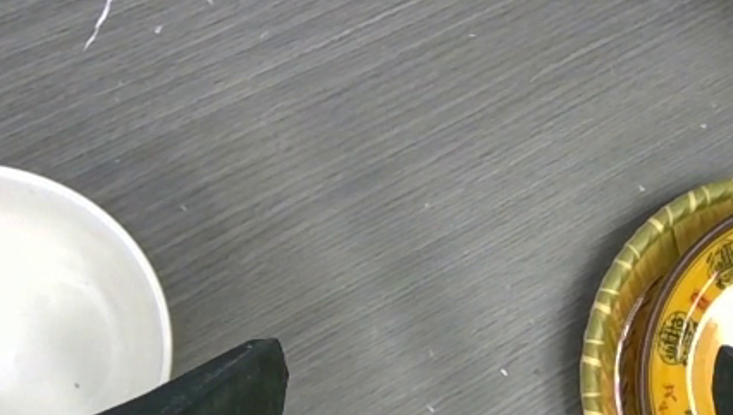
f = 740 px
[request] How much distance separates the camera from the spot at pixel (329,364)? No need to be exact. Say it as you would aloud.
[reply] thirty-one centimetres
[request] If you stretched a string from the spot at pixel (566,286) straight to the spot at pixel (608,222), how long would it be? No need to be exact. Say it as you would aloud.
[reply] three centimetres
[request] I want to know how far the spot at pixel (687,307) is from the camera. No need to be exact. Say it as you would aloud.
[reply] twenty-eight centimetres
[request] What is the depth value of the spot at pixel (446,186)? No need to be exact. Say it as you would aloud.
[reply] thirty-two centimetres
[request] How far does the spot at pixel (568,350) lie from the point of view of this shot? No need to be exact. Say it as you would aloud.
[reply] thirty-one centimetres
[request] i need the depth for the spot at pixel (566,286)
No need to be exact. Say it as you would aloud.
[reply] thirty-one centimetres
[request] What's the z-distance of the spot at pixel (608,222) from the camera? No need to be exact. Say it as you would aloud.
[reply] thirty-two centimetres
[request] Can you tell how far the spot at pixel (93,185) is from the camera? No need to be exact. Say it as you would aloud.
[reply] thirty-one centimetres
